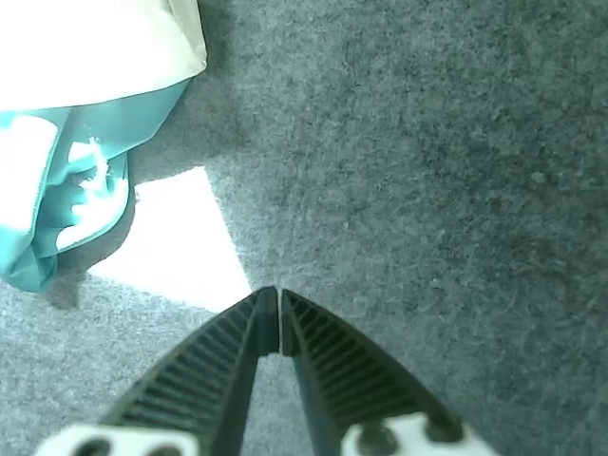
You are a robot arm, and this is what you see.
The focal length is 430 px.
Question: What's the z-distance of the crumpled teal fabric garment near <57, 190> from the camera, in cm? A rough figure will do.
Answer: approximately 23 cm

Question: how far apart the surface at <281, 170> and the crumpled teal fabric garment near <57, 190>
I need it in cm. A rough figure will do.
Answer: approximately 12 cm

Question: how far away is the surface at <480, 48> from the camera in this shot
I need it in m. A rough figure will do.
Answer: approximately 0.24 m

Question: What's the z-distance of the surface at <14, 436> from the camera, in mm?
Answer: approximately 269 mm

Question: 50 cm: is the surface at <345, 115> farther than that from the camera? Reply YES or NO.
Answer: NO

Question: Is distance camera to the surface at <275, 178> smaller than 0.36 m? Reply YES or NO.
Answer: YES

